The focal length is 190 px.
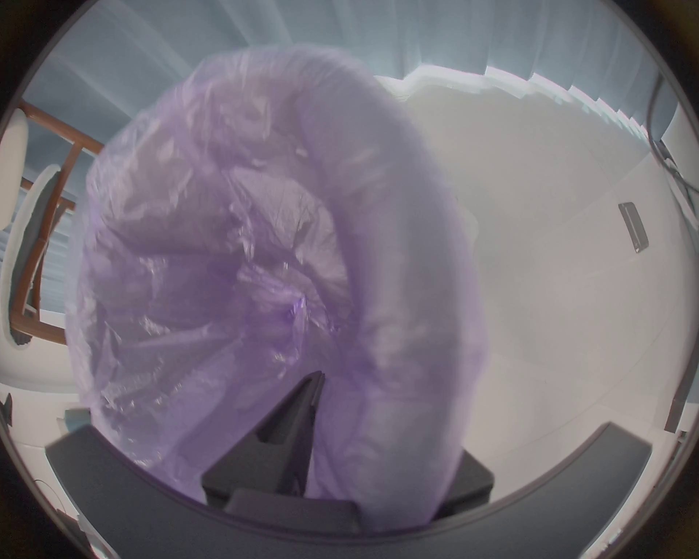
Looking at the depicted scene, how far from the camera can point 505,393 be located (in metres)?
0.180

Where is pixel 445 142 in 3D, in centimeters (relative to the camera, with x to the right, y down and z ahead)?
(17.0, -24.1, 26.5)

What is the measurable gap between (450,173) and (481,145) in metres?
0.108

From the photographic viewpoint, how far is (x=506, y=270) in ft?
0.686

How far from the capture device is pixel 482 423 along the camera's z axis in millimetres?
179

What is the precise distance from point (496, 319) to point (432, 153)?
0.887ft

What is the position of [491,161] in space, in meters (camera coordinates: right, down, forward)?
(0.242, -0.200, 0.239)

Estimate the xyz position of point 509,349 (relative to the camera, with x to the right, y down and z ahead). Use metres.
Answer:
(0.210, 0.091, 0.191)

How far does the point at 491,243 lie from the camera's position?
0.721 feet

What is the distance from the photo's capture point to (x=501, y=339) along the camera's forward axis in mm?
196

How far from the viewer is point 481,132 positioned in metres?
0.254

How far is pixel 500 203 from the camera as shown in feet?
0.739

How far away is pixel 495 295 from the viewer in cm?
20.8

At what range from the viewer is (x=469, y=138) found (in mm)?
257
